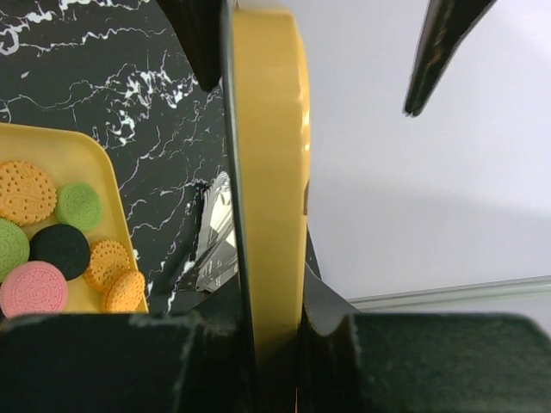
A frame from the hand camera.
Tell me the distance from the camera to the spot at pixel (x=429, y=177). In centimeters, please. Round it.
68 centimeters.

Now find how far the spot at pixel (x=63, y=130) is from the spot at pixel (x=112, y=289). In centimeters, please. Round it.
I get 15 centimeters.

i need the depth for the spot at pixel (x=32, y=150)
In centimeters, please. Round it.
That's 26 centimeters.

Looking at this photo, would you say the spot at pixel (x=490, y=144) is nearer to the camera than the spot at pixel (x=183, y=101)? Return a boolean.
false

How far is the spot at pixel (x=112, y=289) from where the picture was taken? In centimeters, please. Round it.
Around 29 centimeters.

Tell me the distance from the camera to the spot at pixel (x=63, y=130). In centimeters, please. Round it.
Looks like 30 centimeters.

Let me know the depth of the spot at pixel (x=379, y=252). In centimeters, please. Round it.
The spot at pixel (x=379, y=252) sits about 79 centimeters away.

